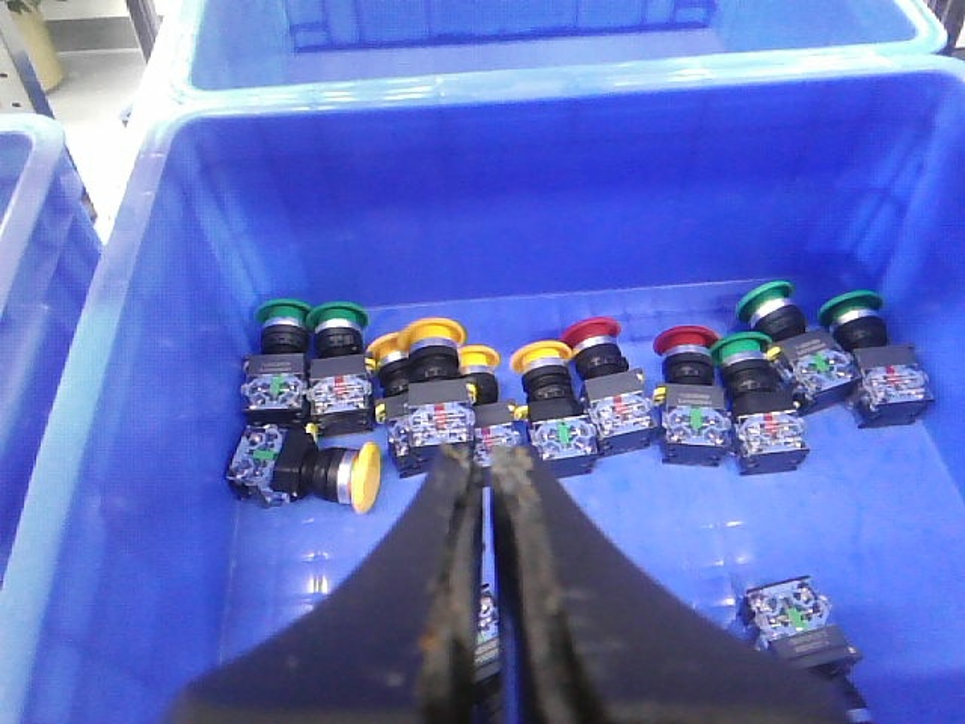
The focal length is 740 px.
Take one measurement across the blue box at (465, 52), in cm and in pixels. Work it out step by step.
Actual size ≈ 41.1 cm
Opposite edges: (172, 52), (932, 52)
Size in pixels = 932 - 172 = 760 px
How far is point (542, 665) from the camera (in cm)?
6.8
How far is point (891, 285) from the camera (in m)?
0.458
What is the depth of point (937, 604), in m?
0.374
